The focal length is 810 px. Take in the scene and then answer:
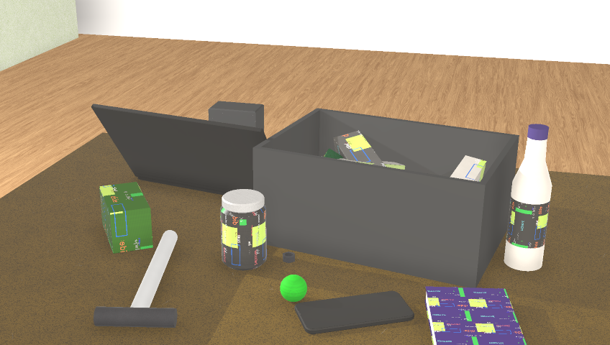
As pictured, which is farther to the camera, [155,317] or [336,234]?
[336,234]

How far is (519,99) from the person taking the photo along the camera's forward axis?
4656mm

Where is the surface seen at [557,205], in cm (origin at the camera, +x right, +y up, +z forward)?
(48.2, -6.2, 153.4)

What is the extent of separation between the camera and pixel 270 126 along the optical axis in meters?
4.12

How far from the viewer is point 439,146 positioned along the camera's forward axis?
56.78 inches

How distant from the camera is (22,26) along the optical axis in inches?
213.32

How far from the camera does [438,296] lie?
115.6cm

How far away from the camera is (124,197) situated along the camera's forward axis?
1.36 meters

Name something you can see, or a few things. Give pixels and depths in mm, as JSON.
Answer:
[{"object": "jar", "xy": [243, 229], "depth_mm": 1242}, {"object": "hammer", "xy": [144, 296], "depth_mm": 1144}]

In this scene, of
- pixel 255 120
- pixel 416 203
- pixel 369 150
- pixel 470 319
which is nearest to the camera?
pixel 470 319

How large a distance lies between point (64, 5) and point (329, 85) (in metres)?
2.31

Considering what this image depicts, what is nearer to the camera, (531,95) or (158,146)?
(158,146)

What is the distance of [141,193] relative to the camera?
137.7cm

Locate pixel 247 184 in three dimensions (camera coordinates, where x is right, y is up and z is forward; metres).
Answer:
(-0.107, -0.022, 1.502)

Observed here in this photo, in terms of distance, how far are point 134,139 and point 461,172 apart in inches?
24.18

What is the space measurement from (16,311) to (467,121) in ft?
11.04

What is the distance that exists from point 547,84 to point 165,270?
13.641ft

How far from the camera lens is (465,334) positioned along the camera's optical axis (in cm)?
106.1
